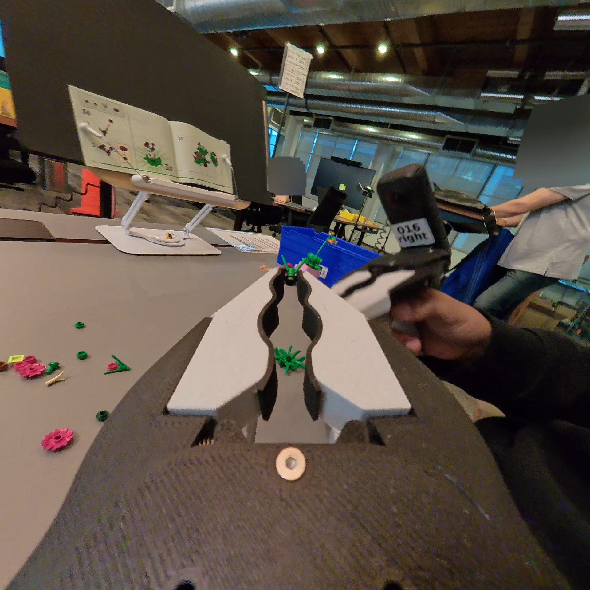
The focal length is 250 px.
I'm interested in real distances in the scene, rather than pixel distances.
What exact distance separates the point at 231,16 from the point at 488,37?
322.6 centimetres

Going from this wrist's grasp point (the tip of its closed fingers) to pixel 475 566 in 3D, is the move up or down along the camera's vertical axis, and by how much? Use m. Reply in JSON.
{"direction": "down", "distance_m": 0.057}

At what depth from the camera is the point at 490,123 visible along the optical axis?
4098mm

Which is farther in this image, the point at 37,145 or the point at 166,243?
the point at 166,243

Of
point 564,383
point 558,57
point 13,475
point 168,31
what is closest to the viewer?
point 13,475

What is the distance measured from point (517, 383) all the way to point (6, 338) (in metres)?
0.495

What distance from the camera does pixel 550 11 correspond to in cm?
244.0

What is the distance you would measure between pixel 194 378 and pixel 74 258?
0.452 meters

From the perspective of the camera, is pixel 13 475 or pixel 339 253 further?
pixel 339 253

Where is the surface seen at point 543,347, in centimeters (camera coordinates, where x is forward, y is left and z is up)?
(25.3, -25.4, -5.3)

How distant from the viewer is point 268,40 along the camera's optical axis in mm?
4428

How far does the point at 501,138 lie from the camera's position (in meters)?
4.885

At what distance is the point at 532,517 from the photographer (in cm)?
17.1

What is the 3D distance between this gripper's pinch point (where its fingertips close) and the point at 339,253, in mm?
473

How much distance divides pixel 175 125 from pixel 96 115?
0.121m

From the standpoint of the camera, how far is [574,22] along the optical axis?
1.857 m

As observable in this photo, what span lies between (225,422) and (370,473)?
3.4 cm

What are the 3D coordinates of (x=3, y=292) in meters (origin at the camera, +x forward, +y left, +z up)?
(0.274, 0.323, 0.003)

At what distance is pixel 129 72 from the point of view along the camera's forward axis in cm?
38.9

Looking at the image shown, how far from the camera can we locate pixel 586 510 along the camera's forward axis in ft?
0.539

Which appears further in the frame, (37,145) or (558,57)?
(558,57)

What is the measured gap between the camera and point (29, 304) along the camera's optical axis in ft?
0.887

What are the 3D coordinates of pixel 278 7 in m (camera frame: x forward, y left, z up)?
(2.772, 0.184, 3.216)

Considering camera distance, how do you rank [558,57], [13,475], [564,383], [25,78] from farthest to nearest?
1. [558,57]
2. [25,78]
3. [564,383]
4. [13,475]

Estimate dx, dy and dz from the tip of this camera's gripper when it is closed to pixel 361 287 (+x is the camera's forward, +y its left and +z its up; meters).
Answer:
(0.082, -0.063, -0.007)

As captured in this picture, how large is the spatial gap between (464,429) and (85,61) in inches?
22.47

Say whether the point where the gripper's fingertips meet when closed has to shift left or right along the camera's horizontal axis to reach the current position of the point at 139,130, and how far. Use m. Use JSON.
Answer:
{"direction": "left", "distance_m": 0.254}
